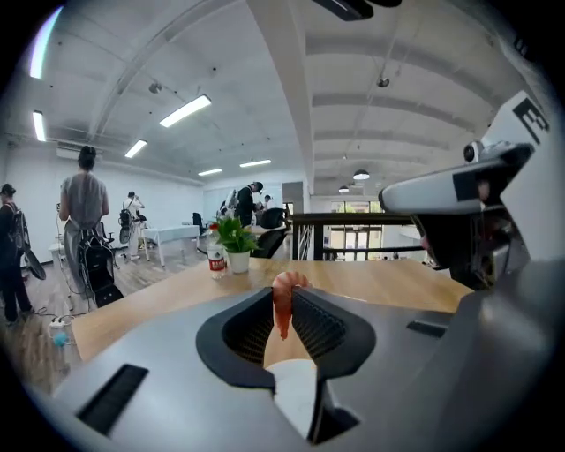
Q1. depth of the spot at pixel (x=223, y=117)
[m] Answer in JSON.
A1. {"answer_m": 2.90}

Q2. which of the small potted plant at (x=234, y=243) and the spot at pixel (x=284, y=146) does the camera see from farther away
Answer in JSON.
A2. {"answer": "spot at pixel (x=284, y=146)"}

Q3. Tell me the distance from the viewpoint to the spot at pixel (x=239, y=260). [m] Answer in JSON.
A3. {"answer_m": 0.55}

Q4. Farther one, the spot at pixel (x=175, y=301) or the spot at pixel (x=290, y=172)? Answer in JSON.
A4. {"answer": "spot at pixel (x=290, y=172)"}

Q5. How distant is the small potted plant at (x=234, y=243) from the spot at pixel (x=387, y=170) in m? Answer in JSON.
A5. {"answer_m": 8.65}

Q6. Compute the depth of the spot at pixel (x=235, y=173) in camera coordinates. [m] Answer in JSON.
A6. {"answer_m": 5.89}

